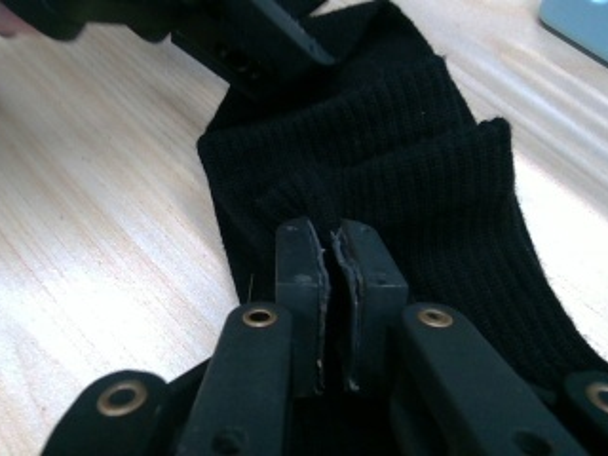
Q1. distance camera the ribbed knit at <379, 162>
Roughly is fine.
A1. 4in

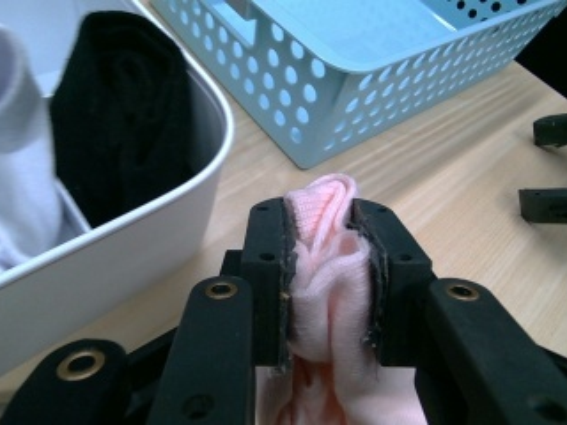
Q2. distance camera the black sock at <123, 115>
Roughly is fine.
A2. 5in

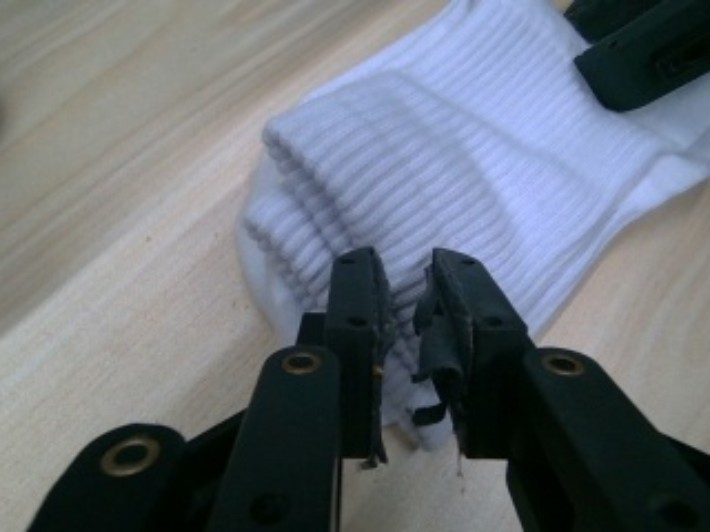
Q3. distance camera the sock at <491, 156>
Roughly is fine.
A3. 5in

